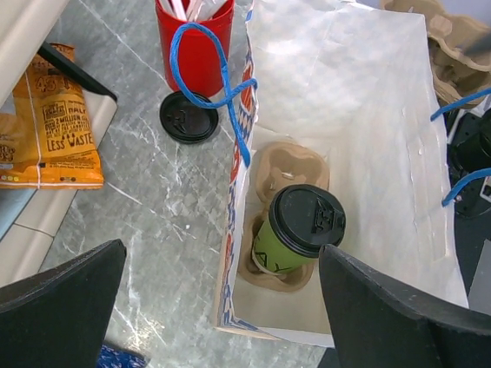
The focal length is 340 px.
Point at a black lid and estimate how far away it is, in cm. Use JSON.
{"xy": [189, 123], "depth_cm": 53.9}
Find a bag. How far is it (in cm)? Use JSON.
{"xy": [340, 69], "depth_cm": 37.1}
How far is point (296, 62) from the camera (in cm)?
36.9
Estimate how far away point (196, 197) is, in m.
0.518
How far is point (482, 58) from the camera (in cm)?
55.4
